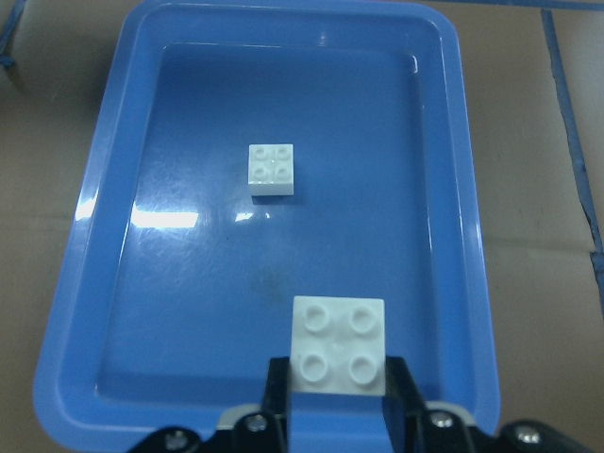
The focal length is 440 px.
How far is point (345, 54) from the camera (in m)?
0.373
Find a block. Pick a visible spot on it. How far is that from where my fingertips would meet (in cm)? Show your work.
Where the fingertips would meet: at (336, 384), depth ≈ 16.0 cm
Block: at (338, 343), depth ≈ 14.7 cm
Forward = object depth − fingertip depth = 14.7 − 16.0 = -1.3 cm
Right of the fingertips ≈ 0.0 cm
Down from the fingertips ≈ -1.8 cm
Straight-line distance = √(forward² + right² + down²) = √((-1.3)² + 0.0² + (-1.8)²) = 2.2 cm
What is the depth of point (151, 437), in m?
0.103
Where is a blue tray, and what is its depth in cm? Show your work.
Pixel: (185, 271)
Edges: (71, 230), (475, 207)
Size in pixels = √((475 − 71)² + (230 − 207)²) = 405 px
True size ≈ 26.1 cm
Distance from the camera = focal length × true size ÷ size in pixels = 440 × 26.1 ÷ 405 = 28.4 cm
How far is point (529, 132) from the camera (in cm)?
34.9
